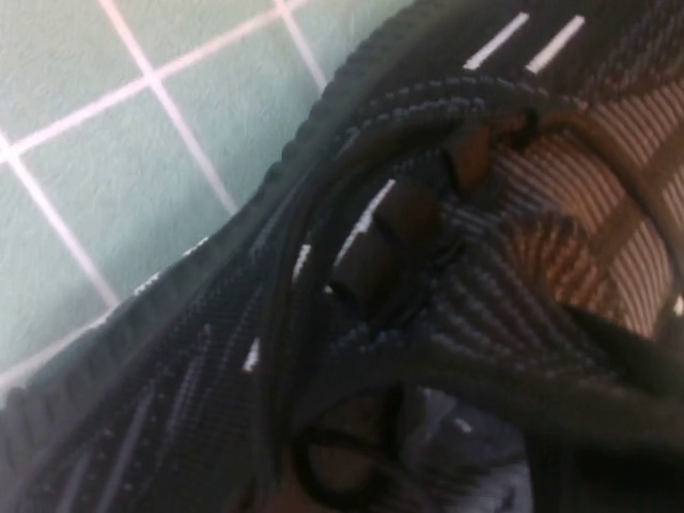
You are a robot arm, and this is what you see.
(1) Depth reading at the spot at (323, 44)?
Solution: 7.2 inches
(2) Does the camera see the spot at (59, 239) at a greater distance than the spot at (630, 364)?
Solution: Yes
(3) Need depth of the spot at (107, 227) from the camera.
Solution: 6.8 inches
